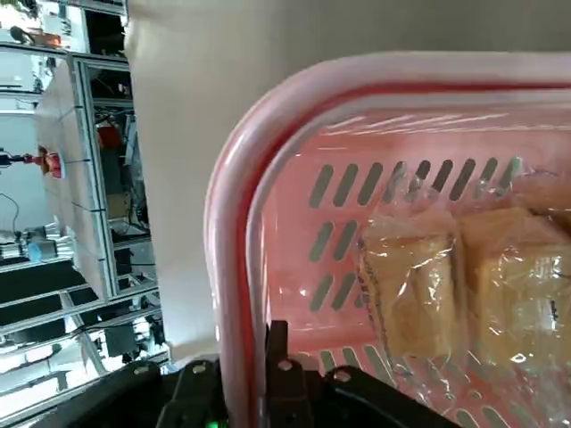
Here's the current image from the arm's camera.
the point at (149, 58) distance to camera (centimetres): 96.6
real distance the point at (400, 388) to the point at (149, 58) (centimetres): 104.1
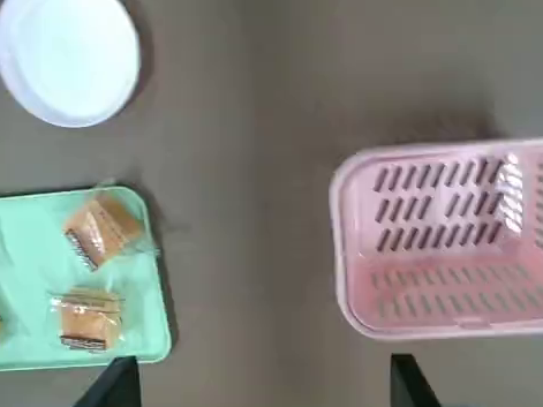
the point at (400, 173) distance to camera (centimetres): 56.5
real distance the point at (400, 173) to the point at (226, 330) (centimetres): 33.2
